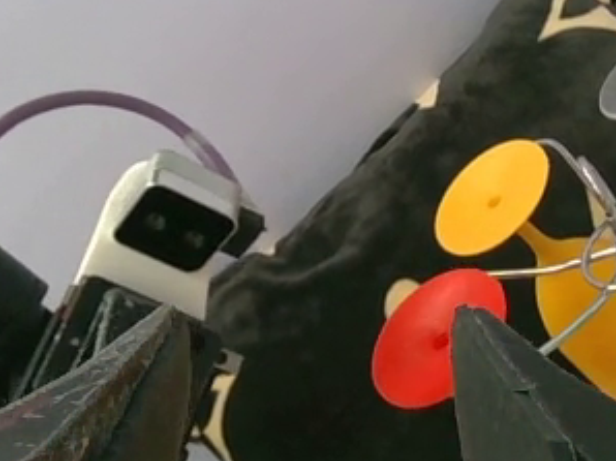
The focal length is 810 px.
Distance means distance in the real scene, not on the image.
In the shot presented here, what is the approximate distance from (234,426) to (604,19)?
497 millimetres

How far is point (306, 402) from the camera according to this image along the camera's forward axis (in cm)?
72.5

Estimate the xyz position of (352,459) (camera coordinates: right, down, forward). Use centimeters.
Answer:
(4.0, 20.4, 72.7)

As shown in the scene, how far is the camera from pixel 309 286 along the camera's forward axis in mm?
746

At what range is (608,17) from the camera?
70.8 centimetres

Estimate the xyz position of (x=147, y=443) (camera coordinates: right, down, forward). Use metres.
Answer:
(-0.022, 0.030, 0.116)

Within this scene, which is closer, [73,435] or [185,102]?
[73,435]

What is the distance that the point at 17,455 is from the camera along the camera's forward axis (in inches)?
3.22

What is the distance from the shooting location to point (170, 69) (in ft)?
2.649

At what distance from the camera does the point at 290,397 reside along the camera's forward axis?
28.70 inches

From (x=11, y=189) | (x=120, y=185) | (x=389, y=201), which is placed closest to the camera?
(x=120, y=185)

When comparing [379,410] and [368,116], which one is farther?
[368,116]

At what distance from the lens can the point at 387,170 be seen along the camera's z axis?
29.77 inches

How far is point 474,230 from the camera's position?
1.419ft

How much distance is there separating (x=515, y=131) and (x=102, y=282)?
18.29 inches

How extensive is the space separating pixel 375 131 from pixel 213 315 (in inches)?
10.24

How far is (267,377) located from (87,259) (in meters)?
0.418

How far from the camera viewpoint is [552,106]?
69.1 centimetres

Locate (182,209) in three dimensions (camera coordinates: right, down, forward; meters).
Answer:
(-0.050, -0.009, 0.331)

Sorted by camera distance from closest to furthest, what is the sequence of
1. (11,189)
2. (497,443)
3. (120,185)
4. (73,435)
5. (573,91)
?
(73,435) < (497,443) < (120,185) < (573,91) < (11,189)

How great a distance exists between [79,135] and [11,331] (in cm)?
45.7

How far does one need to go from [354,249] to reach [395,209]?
52mm

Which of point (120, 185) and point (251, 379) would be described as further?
point (251, 379)
